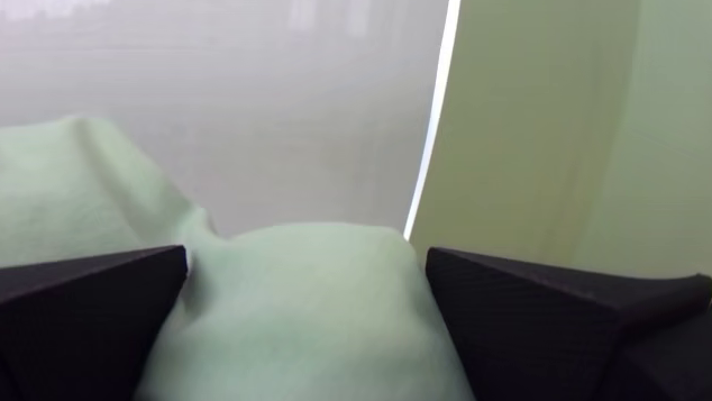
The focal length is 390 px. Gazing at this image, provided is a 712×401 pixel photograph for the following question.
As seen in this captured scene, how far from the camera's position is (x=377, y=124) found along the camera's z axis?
55.0 cm

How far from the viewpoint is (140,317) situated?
74 mm

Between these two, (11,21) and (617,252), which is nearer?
(11,21)

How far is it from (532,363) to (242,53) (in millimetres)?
423

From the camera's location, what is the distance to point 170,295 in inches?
3.45

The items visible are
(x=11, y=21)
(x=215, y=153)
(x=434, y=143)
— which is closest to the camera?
(x=11, y=21)

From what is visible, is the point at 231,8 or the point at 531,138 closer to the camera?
the point at 231,8

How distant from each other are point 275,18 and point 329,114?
0.483ft

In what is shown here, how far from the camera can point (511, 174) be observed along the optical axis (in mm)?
805

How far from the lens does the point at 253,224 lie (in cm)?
51.3

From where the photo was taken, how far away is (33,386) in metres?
0.039

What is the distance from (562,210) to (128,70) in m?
1.161

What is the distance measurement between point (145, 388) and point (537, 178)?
96.3cm

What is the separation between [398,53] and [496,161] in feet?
1.159

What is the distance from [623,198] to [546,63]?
2.389 feet

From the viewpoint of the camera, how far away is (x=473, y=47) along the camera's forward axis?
0.583 meters

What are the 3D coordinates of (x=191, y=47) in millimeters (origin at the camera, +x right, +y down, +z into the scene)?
(-176, -164, 366)

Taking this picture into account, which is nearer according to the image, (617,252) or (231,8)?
(231,8)

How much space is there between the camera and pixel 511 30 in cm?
61.9

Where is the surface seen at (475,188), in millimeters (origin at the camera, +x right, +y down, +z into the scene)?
(240, -21, 748)

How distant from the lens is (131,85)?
0.348m

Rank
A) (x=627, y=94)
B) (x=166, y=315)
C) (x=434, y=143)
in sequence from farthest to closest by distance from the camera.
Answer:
(x=627, y=94), (x=434, y=143), (x=166, y=315)

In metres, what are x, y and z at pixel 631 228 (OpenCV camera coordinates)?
(0.973, 0.126, 1.099)
